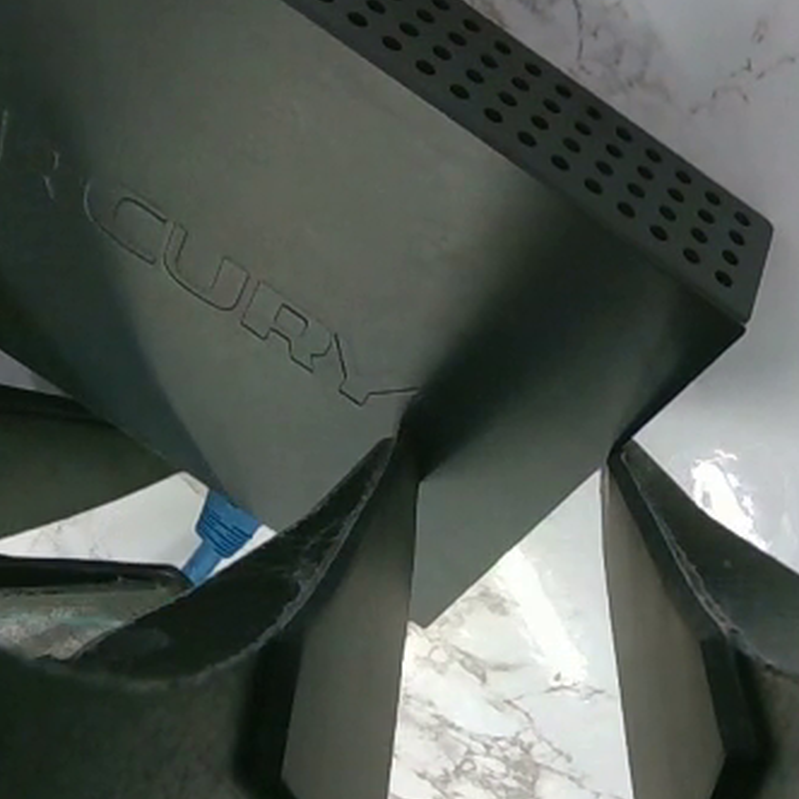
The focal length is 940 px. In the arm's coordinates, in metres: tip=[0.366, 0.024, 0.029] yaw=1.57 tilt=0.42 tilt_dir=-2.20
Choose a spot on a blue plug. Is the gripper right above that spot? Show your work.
Blue plug: pixel (225, 525)
Where the gripper would land: (505, 461)
Gap right in the picture ≈ -0.066 m
Gap up in the picture ≈ -0.045 m
Picture right, in the arm's axes = (cos(yaw), sin(yaw)) = (cos(1.57), sin(1.57)) = (0.001, 1.000)
Picture up, in the arm's axes = (-sin(yaw), cos(yaw)) = (-1.000, 0.001)
Move = gap right * picture right + gap up * picture up = -0.066 * (0.001, 1.000) + (-0.045) * (-1.000, 0.001) = (0.045, -0.066) m
Target = tip + move = (0.366, 0.024) + (0.045, -0.066) = (0.411, -0.042) m
Length of the move = sqrt(0.045^2 + (-0.066)^2) = 0.080 m
Lined up (within 0.02 m)? 0.080 >= 0.02, so no
